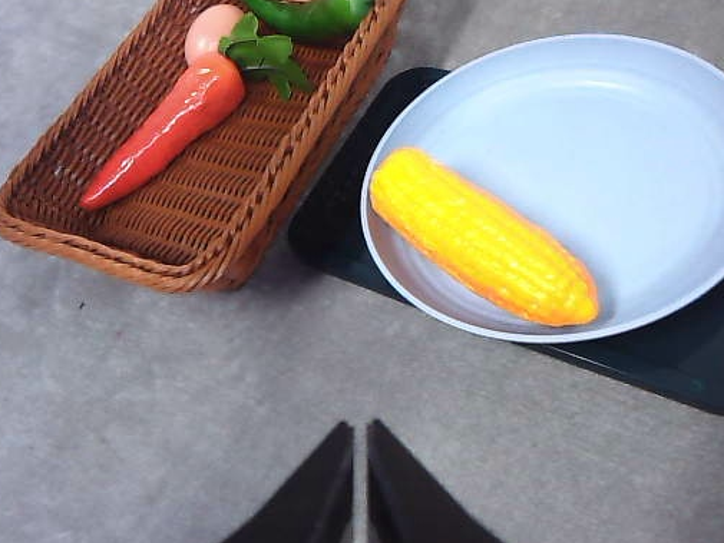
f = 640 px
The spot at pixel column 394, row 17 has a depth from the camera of 439 mm.
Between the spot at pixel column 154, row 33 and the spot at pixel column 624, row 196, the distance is 346 mm.
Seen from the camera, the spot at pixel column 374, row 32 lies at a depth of 392 mm.
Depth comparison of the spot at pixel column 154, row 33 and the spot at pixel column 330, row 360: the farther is the spot at pixel column 154, row 33.
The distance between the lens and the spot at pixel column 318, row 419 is 328 mm.
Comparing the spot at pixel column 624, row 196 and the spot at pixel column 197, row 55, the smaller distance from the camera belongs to the spot at pixel column 624, row 196.
